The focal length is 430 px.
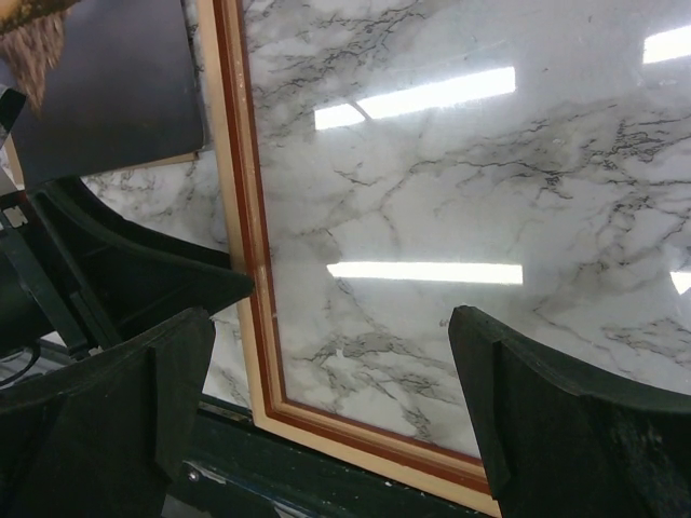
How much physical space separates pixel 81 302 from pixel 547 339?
0.782 feet

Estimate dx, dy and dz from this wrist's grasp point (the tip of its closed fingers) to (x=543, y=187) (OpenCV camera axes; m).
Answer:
(0.099, -0.055, 0.051)

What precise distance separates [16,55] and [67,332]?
1.132 ft

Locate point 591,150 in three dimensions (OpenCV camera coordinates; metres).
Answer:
(0.108, -0.049, 0.187)

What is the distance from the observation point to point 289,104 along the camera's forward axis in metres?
0.262

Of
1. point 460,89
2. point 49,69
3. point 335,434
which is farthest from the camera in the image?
point 49,69

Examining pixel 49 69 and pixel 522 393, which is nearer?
pixel 522 393

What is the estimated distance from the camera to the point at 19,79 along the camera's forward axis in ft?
1.347

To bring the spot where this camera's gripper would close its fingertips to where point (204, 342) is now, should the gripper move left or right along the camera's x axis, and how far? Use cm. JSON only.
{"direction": "left", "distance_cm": 4.1}

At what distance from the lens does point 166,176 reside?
34.1 cm

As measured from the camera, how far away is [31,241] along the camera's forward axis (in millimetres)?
206

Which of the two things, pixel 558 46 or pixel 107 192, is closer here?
pixel 558 46

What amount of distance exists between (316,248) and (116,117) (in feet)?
0.706

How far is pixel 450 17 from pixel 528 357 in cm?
17.6

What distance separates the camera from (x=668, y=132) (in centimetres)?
17.1

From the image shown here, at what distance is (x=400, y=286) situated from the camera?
255 millimetres

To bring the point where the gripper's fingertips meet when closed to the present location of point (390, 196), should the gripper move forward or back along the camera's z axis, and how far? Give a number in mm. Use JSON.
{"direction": "forward", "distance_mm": 94}

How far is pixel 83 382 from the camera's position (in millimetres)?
82

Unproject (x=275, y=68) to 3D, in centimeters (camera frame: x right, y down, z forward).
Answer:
(-4.5, -11.9, 26.0)

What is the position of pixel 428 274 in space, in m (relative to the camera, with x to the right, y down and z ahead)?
(0.046, 0.008, 0.243)

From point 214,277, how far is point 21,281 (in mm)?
95

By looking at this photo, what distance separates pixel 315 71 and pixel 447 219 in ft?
0.380

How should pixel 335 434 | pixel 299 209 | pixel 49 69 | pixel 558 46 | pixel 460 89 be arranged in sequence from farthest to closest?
pixel 49 69 → pixel 335 434 → pixel 299 209 → pixel 460 89 → pixel 558 46

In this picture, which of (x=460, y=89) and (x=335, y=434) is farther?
(x=335, y=434)

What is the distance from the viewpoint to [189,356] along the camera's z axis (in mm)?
126

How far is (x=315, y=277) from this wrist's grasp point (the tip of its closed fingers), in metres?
0.139

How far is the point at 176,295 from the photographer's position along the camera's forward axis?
242 millimetres
